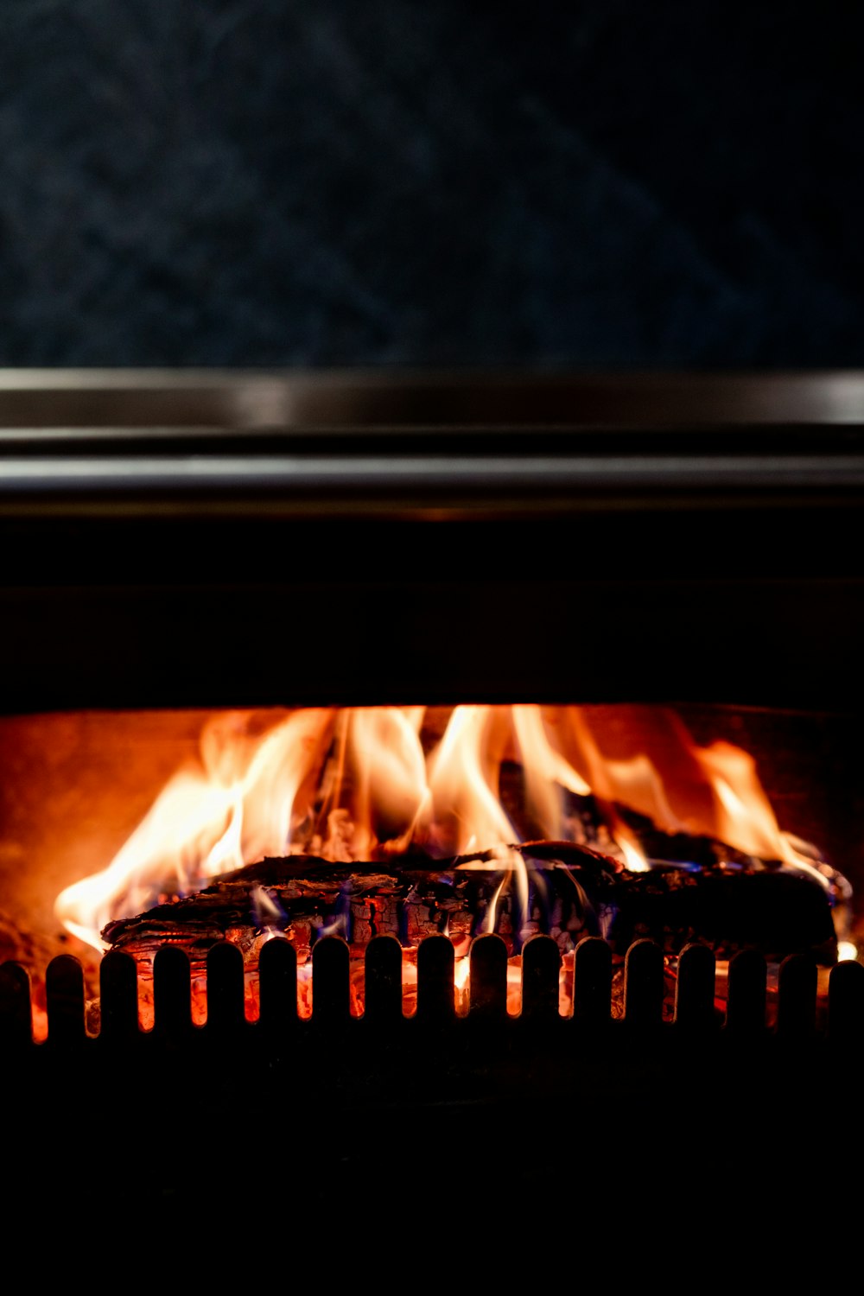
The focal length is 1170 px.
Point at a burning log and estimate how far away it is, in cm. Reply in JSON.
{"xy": [491, 904], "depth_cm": 54.7}
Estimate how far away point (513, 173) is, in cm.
76.3
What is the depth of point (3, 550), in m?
0.43
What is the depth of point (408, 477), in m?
0.43
